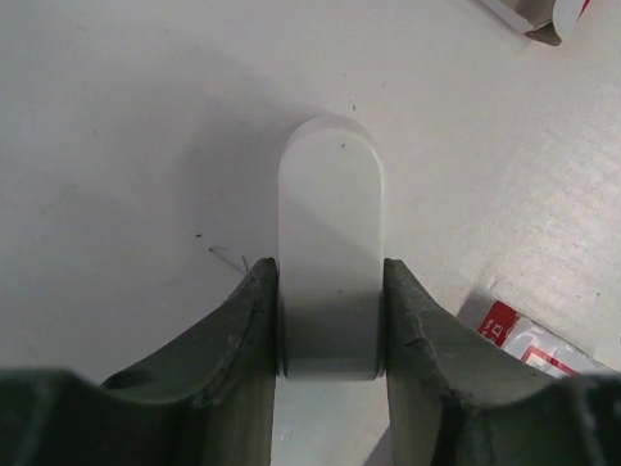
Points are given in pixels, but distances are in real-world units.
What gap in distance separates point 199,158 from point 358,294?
61 mm

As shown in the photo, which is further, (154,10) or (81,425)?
(154,10)

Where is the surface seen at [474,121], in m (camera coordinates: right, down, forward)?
(0.046, -0.031, 0.151)

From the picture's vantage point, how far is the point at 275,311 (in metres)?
0.12

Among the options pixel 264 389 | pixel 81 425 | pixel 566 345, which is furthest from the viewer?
pixel 566 345

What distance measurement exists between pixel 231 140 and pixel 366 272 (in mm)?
57

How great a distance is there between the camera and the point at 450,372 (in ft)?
0.25

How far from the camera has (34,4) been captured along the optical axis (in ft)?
0.48

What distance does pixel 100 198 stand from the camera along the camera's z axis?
0.496 ft

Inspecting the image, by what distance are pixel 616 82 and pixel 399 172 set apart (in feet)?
0.22

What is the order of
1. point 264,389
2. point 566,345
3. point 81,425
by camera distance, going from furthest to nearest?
1. point 566,345
2. point 264,389
3. point 81,425

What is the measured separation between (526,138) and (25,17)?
0.14m

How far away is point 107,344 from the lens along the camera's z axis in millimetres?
155

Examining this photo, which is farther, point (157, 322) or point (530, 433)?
point (157, 322)

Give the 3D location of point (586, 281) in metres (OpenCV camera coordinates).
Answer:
(0.080, 0.014, 0.156)

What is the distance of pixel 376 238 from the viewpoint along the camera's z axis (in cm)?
11.5

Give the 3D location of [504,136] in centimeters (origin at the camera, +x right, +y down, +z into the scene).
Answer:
(5.5, -2.7, 15.1)

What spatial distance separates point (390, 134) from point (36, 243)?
0.10 m

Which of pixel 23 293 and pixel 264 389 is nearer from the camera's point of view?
pixel 264 389

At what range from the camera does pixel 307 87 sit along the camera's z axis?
149 millimetres

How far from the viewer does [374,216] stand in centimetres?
11.3

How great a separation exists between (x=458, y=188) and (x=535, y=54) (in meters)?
0.04

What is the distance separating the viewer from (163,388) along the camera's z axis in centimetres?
7.1
